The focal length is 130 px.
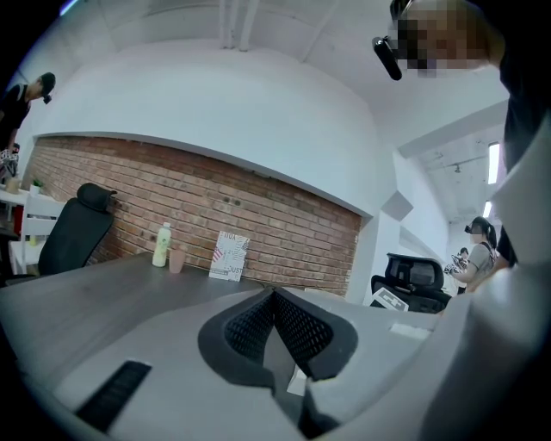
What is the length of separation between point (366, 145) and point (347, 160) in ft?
1.437

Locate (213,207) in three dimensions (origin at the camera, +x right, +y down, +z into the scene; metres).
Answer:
(-0.386, -0.088, 0.766)

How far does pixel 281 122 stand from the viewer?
78.0 centimetres

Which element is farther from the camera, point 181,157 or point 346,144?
point 346,144

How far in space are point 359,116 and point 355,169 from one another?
31.71 inches

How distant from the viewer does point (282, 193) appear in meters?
0.899

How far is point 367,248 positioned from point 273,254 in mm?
802

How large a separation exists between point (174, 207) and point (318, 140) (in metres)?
1.090

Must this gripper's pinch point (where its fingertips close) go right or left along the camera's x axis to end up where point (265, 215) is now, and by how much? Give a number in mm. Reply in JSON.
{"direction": "left", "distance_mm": 76}

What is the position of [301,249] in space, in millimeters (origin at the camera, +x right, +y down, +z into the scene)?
(186, 202, 913)

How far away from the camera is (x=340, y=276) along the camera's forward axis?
39.49 inches

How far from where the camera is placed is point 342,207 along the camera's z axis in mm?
1046

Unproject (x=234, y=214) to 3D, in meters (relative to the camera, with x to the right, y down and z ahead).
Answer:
(-0.260, -0.046, 0.800)

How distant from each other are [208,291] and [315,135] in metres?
1.172

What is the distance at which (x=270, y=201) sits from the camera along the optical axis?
0.871m

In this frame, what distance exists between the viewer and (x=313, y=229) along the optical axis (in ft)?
3.124

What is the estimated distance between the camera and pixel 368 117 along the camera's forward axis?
1149 mm

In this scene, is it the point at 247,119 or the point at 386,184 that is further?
the point at 386,184

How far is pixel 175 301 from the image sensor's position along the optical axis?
32.8 centimetres

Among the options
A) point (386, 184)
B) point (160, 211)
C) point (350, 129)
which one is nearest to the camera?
point (160, 211)

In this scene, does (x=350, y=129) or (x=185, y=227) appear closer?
(x=185, y=227)

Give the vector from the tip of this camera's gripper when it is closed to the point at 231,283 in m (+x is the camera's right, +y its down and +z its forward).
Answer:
(-0.246, 0.281, 0.526)

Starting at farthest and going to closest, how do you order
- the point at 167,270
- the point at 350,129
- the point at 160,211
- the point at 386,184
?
the point at 350,129 > the point at 386,184 > the point at 160,211 > the point at 167,270

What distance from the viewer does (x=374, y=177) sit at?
1.021 m

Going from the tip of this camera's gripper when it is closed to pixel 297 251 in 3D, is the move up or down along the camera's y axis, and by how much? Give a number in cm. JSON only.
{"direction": "down", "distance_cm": 15.9}

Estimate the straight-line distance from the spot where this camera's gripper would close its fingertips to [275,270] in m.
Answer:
0.793

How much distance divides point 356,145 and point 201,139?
125.6cm
